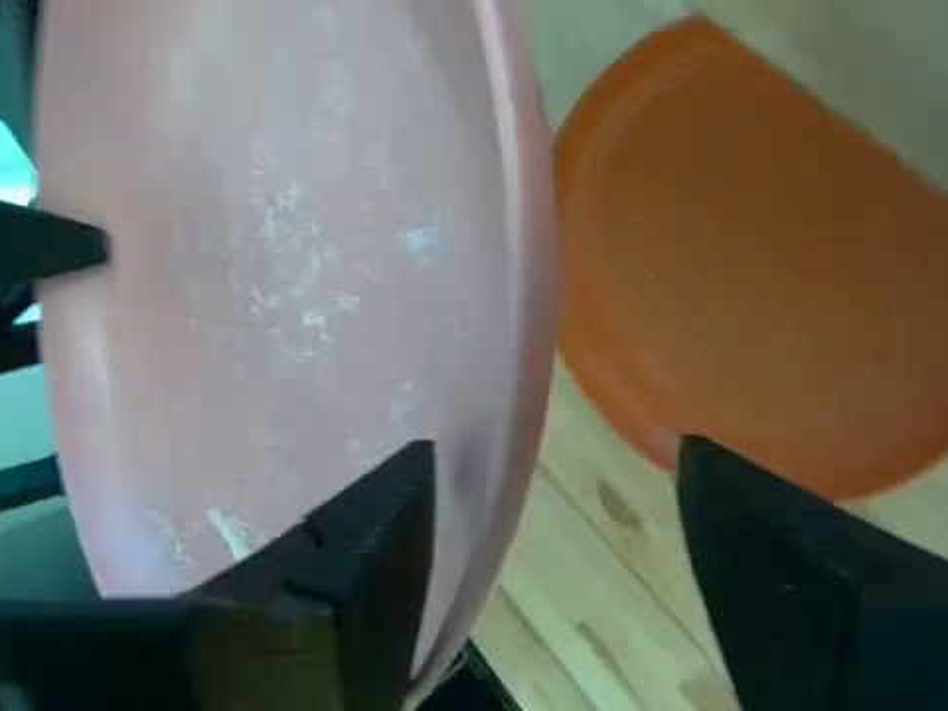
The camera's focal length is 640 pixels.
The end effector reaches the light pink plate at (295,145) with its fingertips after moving 6 centimeters left, 5 centimeters up and 6 centimeters forward.
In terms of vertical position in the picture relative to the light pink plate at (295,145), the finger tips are further down.
